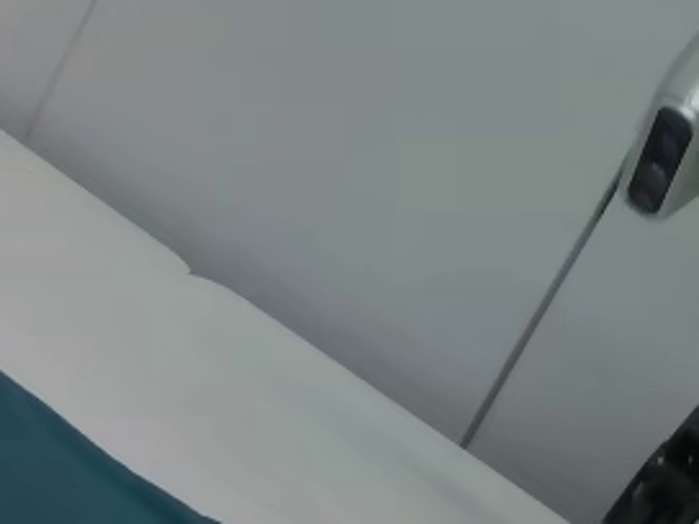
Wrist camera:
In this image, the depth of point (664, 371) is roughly 94 cm.
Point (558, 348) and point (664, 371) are 7 cm apart.
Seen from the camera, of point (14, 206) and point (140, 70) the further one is point (140, 70).
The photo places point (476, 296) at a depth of 98 cm.
